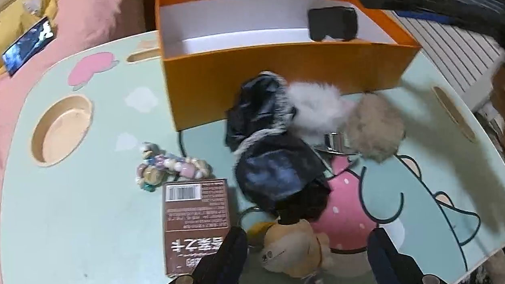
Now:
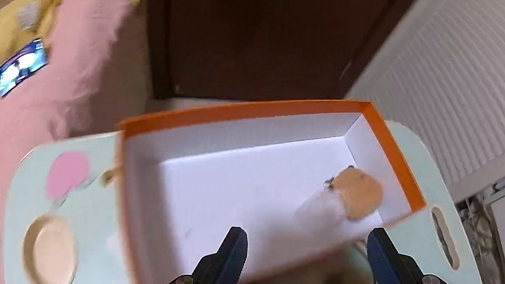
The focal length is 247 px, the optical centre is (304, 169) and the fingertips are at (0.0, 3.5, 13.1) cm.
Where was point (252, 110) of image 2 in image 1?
out of view
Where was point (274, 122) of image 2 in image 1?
[279, 3]
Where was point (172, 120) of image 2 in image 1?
out of view
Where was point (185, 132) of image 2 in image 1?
[207, 7]
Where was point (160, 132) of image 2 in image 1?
[187, 4]
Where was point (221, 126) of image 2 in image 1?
[236, 3]
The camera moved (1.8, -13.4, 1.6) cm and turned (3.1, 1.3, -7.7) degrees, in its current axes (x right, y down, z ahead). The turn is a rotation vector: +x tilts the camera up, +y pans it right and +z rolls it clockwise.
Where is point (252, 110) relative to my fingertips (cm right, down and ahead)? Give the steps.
In image 1: out of view, so can't triangulate
Estimated depth ≈ 19.9 cm
Right of the camera ≈ -4.4 cm
Down from the camera ≈ -5.0 cm
Offset = (right, down, depth) - fingertips = (-4.4, -5.0, 19.9) - (0.0, 3.5, 13.1) = (-4.4, -8.5, 6.8) cm
Is that point where the fingertips would close? no
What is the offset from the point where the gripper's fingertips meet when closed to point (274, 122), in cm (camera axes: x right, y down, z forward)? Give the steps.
In image 1: (279, 3)
Lens distortion: too large to triangulate
Estimated depth ≈ 22.4 cm
Right of the camera = (x - centre x) · depth / focal length = (274 - 304) · 22.4 / 247 = -2.7 cm
Down from the camera = (y - centre y) · depth / focal length = (122 - 169) · 22.4 / 247 = -4.3 cm
Offset = (right, down, depth) - fingertips = (-2.7, -4.3, 22.4) - (0.0, 3.5, 13.1) = (-2.7, -7.8, 9.3) cm
Is that point where the fingertips would close? no
